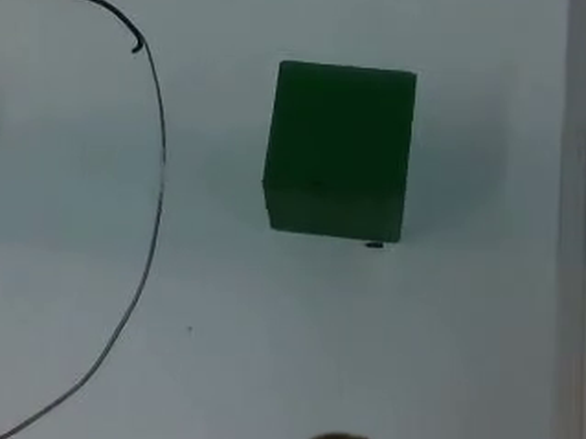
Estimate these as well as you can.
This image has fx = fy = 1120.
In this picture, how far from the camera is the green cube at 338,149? Maybe 0.385 meters.
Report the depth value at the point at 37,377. Somewhere near 0.415 meters.
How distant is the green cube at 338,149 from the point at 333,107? I'd say 0.016 meters.
